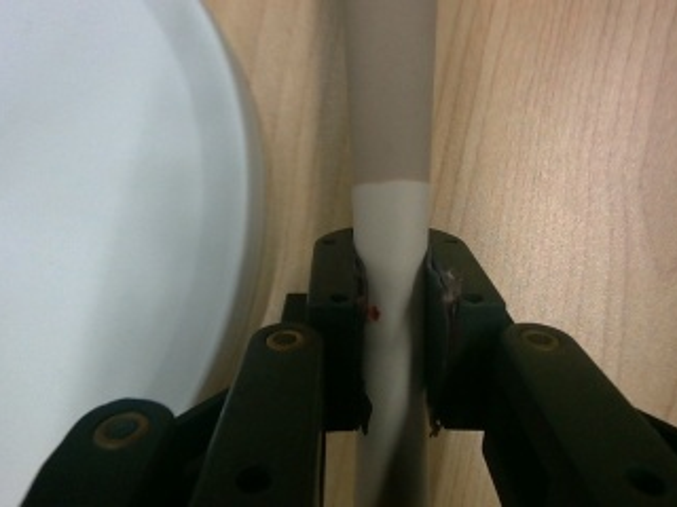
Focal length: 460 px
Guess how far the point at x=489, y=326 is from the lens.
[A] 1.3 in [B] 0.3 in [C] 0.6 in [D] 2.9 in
D
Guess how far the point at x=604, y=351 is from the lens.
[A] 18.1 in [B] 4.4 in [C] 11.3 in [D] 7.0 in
B
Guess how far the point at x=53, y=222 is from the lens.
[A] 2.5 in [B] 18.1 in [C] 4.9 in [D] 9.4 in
C
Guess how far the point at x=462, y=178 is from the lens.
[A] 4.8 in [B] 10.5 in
A
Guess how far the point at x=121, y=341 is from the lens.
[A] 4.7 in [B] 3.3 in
A
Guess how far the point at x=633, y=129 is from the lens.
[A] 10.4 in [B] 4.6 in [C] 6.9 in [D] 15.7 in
B
